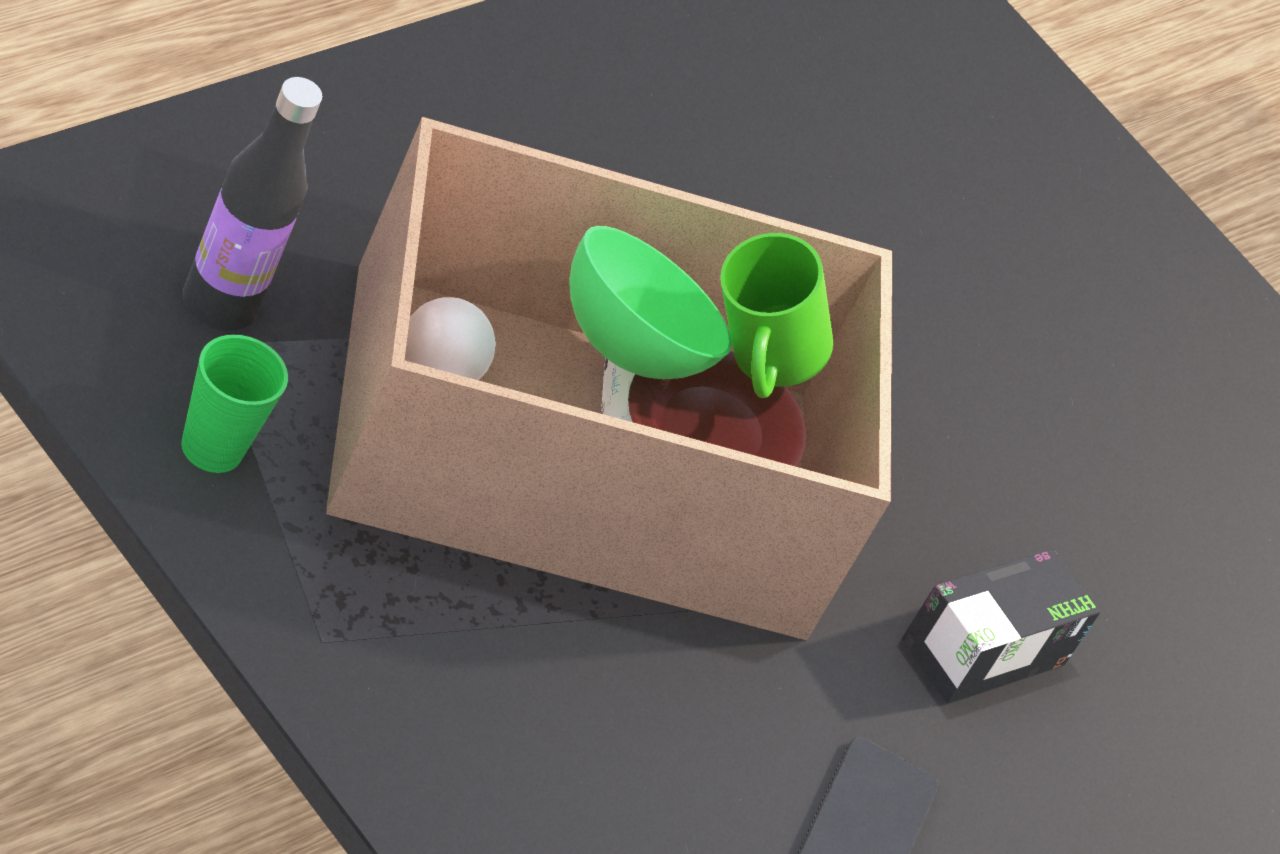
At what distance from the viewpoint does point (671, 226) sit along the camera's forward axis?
121.70 inches

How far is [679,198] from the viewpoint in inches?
120.83

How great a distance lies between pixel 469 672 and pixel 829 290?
1.462 feet

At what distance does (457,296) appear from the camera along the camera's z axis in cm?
315.8

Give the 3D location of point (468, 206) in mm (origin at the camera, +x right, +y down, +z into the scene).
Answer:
(-131, -169, 3086)

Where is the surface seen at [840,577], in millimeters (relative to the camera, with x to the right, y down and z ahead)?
(149, 112, 2999)

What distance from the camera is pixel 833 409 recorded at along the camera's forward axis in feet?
10.240

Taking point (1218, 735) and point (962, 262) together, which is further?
point (962, 262)

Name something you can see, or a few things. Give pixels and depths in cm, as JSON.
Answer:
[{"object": "box", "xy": [1000, 625], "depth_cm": 303.5}, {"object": "ball", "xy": [451, 337], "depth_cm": 303.9}]

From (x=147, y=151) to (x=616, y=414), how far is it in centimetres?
43.2

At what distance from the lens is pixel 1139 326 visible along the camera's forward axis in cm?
341.6

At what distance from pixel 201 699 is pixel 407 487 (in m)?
1.106

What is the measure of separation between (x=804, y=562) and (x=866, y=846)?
8.53 inches

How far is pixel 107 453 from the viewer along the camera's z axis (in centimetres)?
294.2

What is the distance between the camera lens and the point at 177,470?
9.692 feet

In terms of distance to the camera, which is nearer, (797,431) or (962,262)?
(797,431)

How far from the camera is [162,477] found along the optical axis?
9.662ft

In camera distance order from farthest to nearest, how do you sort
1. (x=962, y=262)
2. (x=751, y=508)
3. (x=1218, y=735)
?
(x=962, y=262) → (x=1218, y=735) → (x=751, y=508)
